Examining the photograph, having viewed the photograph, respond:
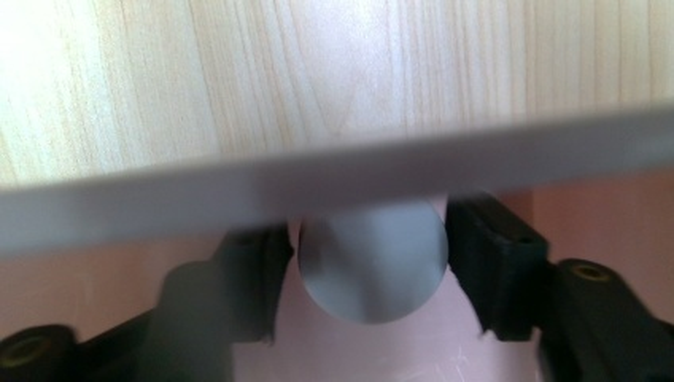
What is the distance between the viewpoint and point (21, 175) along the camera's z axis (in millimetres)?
139

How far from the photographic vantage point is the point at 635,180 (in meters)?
0.147

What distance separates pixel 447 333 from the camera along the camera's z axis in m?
0.157

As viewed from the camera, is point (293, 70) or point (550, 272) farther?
point (293, 70)

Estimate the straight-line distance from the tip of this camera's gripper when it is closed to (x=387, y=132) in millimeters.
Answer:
40

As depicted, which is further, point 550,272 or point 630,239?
point 630,239

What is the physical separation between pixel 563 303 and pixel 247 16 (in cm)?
13.5

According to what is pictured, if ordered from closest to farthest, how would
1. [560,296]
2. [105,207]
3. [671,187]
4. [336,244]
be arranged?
[560,296]
[336,244]
[105,207]
[671,187]

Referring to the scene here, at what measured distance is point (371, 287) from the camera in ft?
0.287

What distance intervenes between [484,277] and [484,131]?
77 millimetres

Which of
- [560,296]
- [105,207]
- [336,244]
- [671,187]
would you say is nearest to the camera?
[560,296]

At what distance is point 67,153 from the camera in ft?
0.454

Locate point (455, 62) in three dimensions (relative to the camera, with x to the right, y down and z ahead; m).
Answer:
(0.048, -0.051, 0.138)

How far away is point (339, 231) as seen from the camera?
8.6 centimetres

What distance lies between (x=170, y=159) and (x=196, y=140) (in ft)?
0.041

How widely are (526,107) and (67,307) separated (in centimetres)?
21.4

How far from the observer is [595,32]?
138 millimetres

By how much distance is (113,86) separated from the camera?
0.135m

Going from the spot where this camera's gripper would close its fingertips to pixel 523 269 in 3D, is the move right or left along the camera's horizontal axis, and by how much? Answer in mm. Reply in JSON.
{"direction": "right", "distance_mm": 29}

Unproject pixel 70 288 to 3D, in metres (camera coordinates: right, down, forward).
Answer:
(-0.114, 0.042, 0.148)

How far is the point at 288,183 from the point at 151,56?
73 mm

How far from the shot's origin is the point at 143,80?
135 millimetres

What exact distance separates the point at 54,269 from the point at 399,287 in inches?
5.78

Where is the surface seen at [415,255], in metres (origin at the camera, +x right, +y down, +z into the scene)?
(0.020, 0.016, 0.087)

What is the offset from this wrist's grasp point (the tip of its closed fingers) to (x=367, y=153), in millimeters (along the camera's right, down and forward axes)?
(3, -21, 19)

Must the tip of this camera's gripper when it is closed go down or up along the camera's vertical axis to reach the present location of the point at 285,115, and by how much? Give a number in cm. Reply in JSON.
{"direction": "up", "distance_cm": 3.7}
